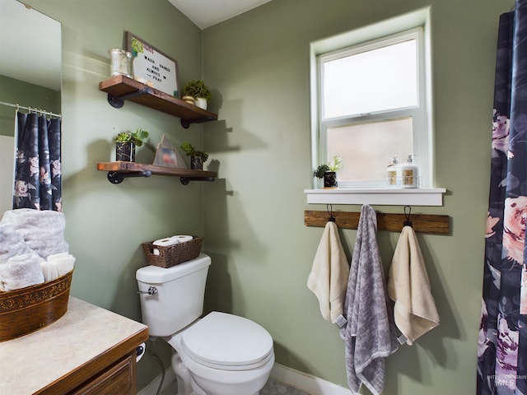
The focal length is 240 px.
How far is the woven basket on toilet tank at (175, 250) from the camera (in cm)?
133.6
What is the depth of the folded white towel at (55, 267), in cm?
79.9
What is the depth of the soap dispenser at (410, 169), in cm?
118.6
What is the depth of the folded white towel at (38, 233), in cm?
85.2
